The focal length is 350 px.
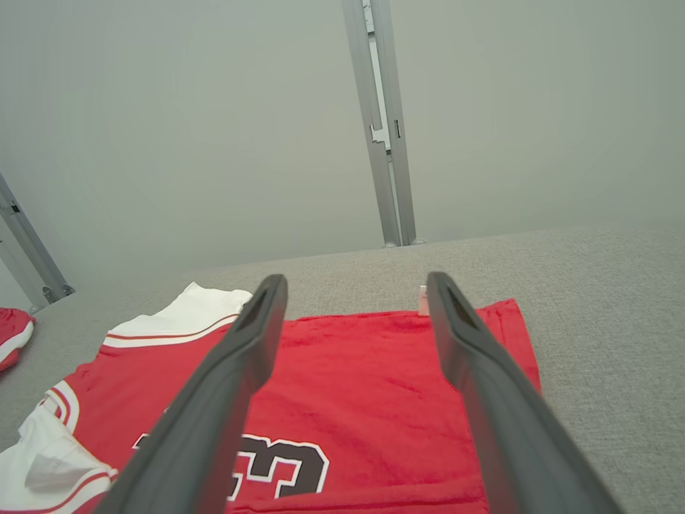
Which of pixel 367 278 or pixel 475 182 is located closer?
pixel 367 278

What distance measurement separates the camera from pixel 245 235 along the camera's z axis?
0.87 meters

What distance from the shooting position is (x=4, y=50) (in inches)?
29.80

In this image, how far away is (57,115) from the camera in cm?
80.7

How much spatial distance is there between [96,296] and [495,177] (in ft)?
2.49

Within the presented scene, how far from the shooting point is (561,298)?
1.049 ft

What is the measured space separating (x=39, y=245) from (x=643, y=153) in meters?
1.48

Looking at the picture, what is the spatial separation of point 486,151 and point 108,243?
0.98 meters

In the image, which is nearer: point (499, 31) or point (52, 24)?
point (499, 31)

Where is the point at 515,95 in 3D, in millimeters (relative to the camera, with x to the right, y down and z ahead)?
(320, -299, 640)

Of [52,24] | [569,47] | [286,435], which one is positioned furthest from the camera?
[52,24]

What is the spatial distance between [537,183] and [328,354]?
24.05 inches

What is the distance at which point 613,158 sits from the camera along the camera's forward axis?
0.66 metres

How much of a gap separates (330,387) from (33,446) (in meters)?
0.24

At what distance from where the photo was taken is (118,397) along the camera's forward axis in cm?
31.7

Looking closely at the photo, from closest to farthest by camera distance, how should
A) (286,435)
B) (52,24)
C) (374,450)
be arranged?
(374,450)
(286,435)
(52,24)

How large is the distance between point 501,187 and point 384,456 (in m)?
0.64

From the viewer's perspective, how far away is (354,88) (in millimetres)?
683

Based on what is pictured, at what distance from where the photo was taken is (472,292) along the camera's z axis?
35.2 cm

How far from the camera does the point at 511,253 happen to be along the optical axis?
0.42m

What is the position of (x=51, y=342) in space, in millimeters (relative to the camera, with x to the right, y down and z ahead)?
(-380, 112, 452)

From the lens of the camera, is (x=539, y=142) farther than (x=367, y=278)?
Yes

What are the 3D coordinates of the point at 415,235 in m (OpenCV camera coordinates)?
(0.168, -0.048, 0.804)
